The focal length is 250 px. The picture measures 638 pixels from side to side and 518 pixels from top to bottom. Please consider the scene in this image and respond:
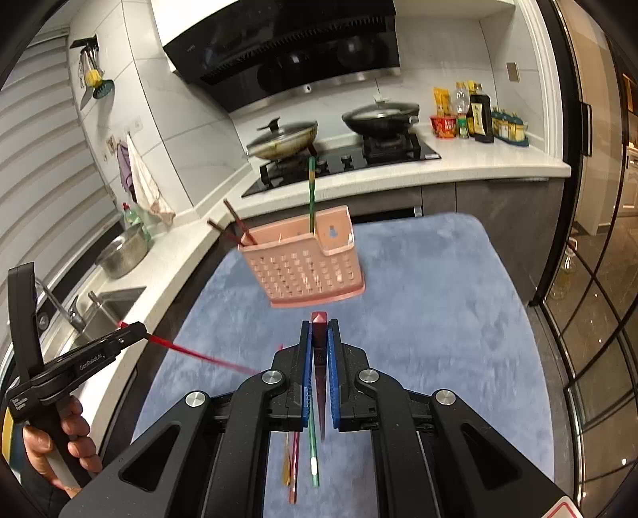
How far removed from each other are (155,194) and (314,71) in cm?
86.3

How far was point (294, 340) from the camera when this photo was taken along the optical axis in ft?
1.32

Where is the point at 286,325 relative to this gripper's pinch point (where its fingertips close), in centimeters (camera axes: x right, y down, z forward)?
(-6.3, 6.7, 30.3)

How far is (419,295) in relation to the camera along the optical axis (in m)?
0.40

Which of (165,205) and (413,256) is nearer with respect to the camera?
(413,256)

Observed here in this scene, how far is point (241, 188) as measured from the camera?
104.4 centimetres

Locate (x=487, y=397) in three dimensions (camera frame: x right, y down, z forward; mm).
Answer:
(214, 166, 230)

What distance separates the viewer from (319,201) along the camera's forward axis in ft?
2.52

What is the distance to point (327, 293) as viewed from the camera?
17.25 inches

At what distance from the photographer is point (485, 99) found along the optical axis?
0.65 m

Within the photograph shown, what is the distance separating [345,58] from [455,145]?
0.61m

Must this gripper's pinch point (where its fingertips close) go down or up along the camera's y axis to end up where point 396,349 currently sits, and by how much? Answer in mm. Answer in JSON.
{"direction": "down", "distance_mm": 82}

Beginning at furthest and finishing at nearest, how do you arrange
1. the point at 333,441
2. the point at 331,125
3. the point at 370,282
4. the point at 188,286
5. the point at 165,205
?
the point at 331,125 → the point at 165,205 → the point at 188,286 → the point at 370,282 → the point at 333,441

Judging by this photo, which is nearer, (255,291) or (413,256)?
(413,256)

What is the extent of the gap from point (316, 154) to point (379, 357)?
3.439 ft

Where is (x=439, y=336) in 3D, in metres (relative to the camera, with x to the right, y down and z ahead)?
(0.176, 0.101, 0.327)

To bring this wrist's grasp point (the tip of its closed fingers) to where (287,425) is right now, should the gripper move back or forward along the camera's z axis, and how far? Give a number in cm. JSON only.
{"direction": "back", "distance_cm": 6.6}

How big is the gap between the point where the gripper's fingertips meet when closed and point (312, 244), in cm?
25.1

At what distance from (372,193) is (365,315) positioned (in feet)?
1.54

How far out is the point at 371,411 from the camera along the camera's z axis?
65mm

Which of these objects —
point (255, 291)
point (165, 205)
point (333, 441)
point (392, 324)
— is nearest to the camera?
point (333, 441)

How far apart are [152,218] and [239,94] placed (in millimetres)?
722

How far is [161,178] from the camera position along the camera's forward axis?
2.552 feet

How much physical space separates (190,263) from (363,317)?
52.3cm

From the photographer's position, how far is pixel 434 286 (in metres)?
0.40

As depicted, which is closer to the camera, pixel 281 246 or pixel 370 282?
pixel 281 246

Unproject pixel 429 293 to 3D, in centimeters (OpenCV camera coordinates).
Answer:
(18.5, 4.4, 39.2)
